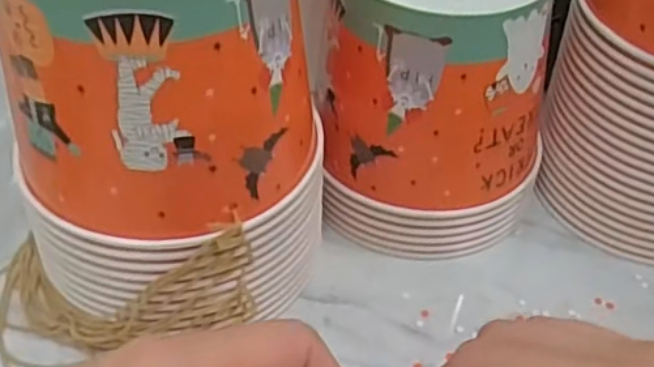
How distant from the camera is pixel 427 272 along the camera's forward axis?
1.554 feet

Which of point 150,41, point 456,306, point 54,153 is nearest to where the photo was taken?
point 150,41

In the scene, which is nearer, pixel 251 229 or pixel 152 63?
pixel 152 63

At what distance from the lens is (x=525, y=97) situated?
42.5 centimetres

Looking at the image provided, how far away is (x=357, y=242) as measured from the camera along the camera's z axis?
0.487 m

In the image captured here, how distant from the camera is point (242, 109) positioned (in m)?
0.340

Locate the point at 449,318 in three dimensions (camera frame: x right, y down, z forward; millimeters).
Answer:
(75, 82, 444)

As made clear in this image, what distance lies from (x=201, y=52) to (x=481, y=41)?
0.502 ft

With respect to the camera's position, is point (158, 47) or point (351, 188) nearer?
point (158, 47)

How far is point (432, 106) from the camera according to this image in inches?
15.98

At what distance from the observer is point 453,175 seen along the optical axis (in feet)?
1.426

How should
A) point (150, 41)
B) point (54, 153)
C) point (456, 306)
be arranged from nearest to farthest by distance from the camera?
point (150, 41), point (54, 153), point (456, 306)

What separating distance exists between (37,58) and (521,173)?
29.0 centimetres

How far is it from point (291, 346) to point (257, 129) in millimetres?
166

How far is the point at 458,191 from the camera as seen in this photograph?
17.43 inches

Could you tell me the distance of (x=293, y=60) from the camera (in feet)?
1.189

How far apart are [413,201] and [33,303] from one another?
0.754ft

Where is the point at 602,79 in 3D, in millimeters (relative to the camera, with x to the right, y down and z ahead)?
(168, -64, 430)

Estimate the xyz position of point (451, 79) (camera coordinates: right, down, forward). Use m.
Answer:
(0.068, -0.057, 0.395)

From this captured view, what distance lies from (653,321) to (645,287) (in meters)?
0.027

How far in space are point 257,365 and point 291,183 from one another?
204 millimetres

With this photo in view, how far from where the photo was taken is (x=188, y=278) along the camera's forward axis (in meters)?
0.380

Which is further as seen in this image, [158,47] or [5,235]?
[5,235]
